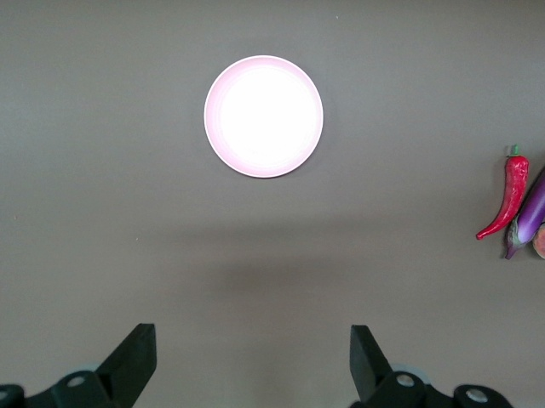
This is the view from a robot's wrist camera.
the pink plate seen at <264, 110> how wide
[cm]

19.5 cm.

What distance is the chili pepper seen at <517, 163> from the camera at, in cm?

56.2 cm.

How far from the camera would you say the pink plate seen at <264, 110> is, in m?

0.557 m.

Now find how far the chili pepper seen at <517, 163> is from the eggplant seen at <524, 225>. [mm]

110 mm.

